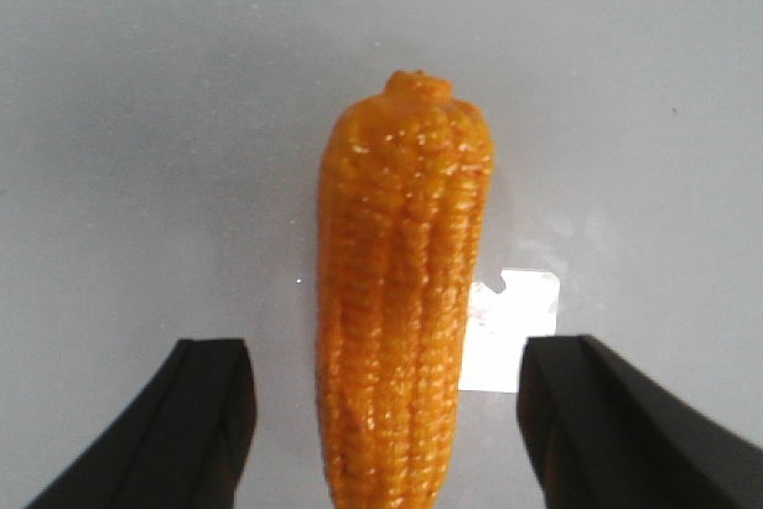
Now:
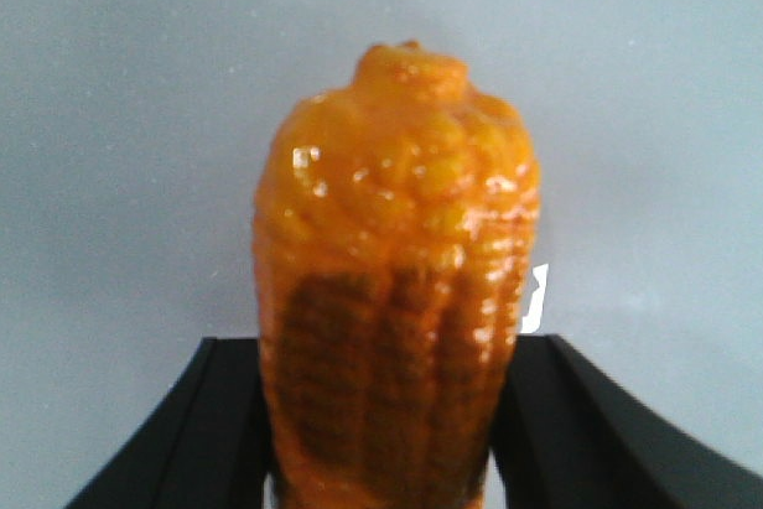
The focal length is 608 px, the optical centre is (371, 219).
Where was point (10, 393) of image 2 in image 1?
[112, 312]
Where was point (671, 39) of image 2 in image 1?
[585, 54]
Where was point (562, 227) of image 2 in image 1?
[516, 188]
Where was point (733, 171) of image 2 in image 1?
[635, 147]
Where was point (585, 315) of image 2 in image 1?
[535, 254]
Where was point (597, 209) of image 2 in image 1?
[540, 175]
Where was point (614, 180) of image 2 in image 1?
[551, 153]
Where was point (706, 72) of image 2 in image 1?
[611, 77]
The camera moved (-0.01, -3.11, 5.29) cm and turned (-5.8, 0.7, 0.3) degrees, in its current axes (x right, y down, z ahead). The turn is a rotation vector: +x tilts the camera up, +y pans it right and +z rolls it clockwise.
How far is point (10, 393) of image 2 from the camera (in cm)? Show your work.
Same point in image 1: (112, 312)
Lens distortion: small
Without the rotation = (112, 312) rotated by (5.8, -0.7, -0.3) degrees = (106, 251)
Shift in y = 251 − 393 = -142 px
Pixels from centre = 251 − 219 = 32 px
Depth = (focal length × move down − pixels from centre × move ahead) / shift = (608 × (-3.11) − 32 × 5.29) / (-142) = (-1890.88 − 169.28) / (-142) = -2060.16 / (-142) = 14.5 cm
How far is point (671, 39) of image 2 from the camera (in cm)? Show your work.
Same point in image 1: (585, 54)
Lens distortion: small
Without the rotation = (585, 54) rotated by (5.8, -0.7, -0.3) degrees = (583, -14)
Shift in x = 583 − 671 = -88 px
Pixels from centre = 583 − 371 = 212 px
Depth = (focal length × move right − pixels from centre × move ahead) / shift = (608 × (-0.01) − 212 × 5.29) / (-88) = (-6.08 − 1121.48) / (-88) = -1127.56 / (-88) = 12.8 cm
